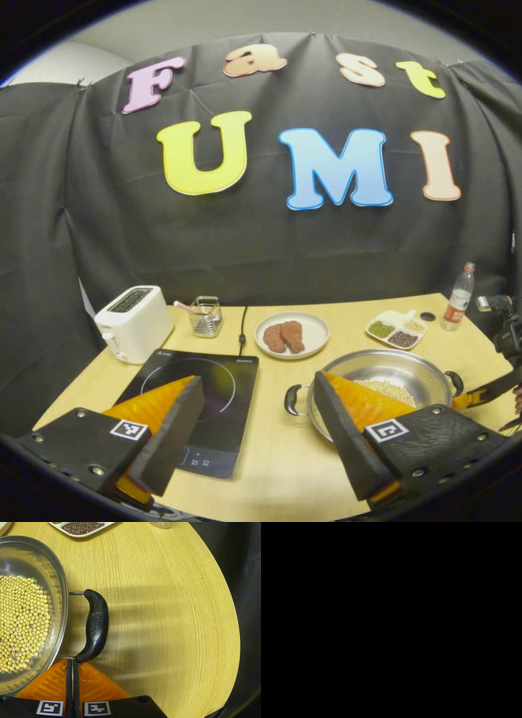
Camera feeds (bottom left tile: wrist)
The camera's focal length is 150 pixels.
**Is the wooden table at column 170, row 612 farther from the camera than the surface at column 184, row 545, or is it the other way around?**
The surface at column 184, row 545 sits farther back.

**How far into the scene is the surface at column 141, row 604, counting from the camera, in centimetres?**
22.7 centimetres from the camera.

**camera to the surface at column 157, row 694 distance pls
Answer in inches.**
Roughly 7.6 inches.

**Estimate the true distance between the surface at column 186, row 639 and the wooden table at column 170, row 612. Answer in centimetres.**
5.3 centimetres or so.

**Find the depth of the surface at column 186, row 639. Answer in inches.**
Roughly 8.7 inches.

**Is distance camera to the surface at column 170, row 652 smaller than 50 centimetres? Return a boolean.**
True

